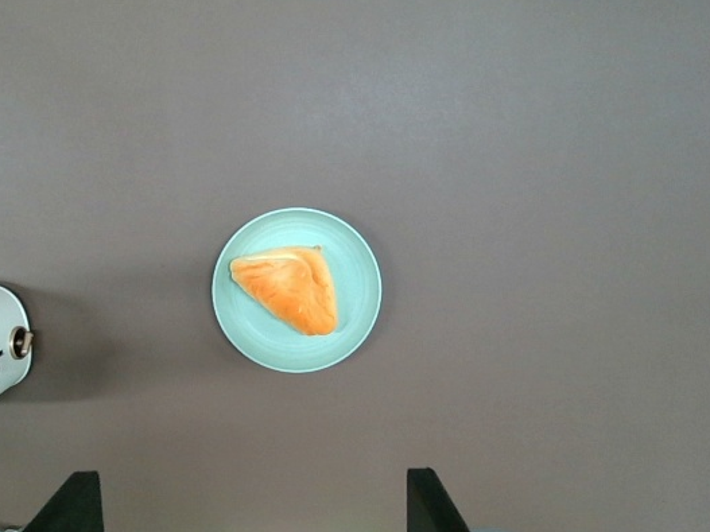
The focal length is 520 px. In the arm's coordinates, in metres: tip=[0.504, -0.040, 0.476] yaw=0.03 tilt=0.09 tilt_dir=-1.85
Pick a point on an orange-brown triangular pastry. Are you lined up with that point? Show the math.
Orange-brown triangular pastry: pixel (288, 288)
Where the gripper would land: (295, 251)
Offset right in the image: about -0.008 m
Offset up in the image: about -0.038 m
Image right, in the arm's axes = (cos(yaw), sin(yaw)) = (cos(0.03), sin(0.03)) = (1.000, 0.030)
Image up, in the arm's axes = (-sin(yaw), cos(yaw)) = (-0.030, 1.000)
Move = offset right * image right + offset up * image up = -0.008 * (1.000, 0.030) + (-0.038) * (-0.030, 1.000) = (-0.007, -0.038) m
New position = tip + move = (0.504, -0.040) + (-0.007, -0.038) = (0.497, -0.078) m
Length of the move = sqrt((-0.007)^2 + (-0.038)^2) = 0.039 m
Lined up (within 0.02 m)? 0.039 >= 0.02, so no
